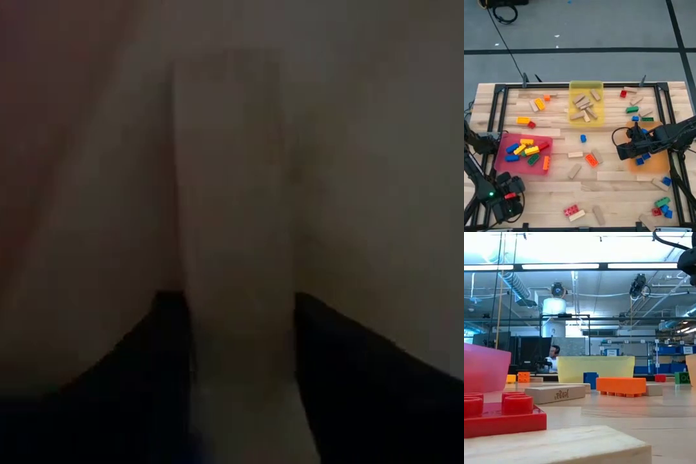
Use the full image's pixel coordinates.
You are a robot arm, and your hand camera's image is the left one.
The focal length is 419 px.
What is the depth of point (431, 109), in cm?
10.7
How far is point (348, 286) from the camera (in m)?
0.112
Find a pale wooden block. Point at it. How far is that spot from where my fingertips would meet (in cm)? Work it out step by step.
Where the fingertips would meet: at (244, 308), depth ~ 11.0 cm
Pale wooden block: at (234, 258), depth ~ 9.8 cm
Forward = object depth - fingertip depth = 9.8 - 11.0 = -1.2 cm
Right of the fingertips ~ -0.3 cm
Down from the fingertips ~ -1.4 cm
Total distance = sqrt(forward**2 + right**2 + down**2) = sqrt((-1.2)**2 + (-0.3)**2 + (-1.4)**2) = 1.9 cm
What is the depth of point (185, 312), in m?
0.087
